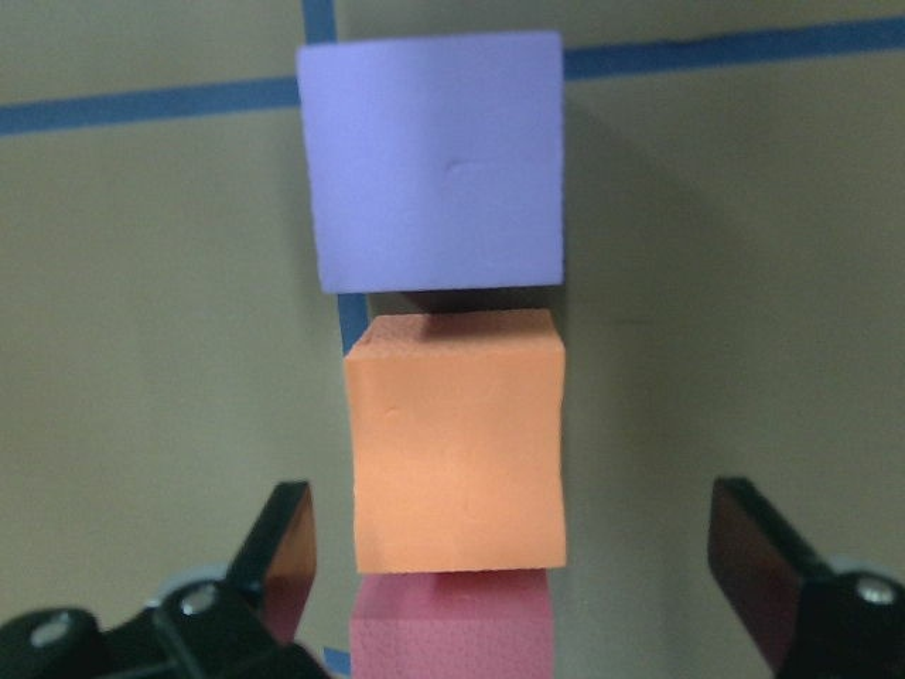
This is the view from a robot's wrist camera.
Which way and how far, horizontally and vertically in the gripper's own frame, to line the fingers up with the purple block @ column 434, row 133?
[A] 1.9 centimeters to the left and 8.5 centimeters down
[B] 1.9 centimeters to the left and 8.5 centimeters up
[B]
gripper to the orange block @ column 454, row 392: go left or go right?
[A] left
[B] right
[A]
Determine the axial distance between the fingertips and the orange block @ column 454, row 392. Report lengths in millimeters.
18 millimeters
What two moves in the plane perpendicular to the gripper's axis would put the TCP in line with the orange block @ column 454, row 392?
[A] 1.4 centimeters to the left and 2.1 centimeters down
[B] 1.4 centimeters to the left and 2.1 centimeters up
[B]
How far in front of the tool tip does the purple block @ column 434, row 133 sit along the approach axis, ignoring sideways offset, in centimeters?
1.2 centimeters
